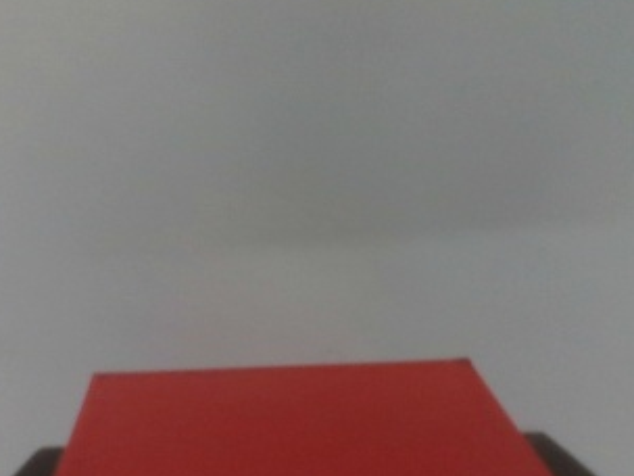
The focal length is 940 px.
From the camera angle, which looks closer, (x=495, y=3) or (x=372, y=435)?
(x=372, y=435)

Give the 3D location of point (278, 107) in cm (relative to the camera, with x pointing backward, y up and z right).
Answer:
(-17.4, 2.4, -0.7)

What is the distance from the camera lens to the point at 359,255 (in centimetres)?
18.0

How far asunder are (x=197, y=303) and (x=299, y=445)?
2.87 inches

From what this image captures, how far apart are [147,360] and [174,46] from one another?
0.192ft

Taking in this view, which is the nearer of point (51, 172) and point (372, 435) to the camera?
point (372, 435)

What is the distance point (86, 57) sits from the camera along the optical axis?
167 mm

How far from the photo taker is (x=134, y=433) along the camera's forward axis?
0.365 ft

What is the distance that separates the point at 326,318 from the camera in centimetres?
18.2

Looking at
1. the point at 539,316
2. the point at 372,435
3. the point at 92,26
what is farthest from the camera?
the point at 539,316

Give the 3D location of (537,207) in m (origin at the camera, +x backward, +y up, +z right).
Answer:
(-0.184, 0.006, 0.042)

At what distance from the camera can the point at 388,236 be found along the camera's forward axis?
18.1 cm

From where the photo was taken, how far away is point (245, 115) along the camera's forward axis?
173 mm

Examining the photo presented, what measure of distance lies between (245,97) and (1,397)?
0.238ft

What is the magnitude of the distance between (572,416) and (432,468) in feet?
0.316

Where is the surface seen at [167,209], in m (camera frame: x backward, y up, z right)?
(-0.174, 0.005, -0.028)

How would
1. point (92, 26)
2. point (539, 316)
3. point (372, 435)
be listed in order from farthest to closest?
1. point (539, 316)
2. point (92, 26)
3. point (372, 435)

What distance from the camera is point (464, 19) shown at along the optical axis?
0.176 meters

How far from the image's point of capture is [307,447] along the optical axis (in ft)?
0.354

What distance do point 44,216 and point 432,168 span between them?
0.072 meters

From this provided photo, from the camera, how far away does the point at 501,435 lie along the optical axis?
0.374 ft

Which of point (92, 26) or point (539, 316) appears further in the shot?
point (539, 316)
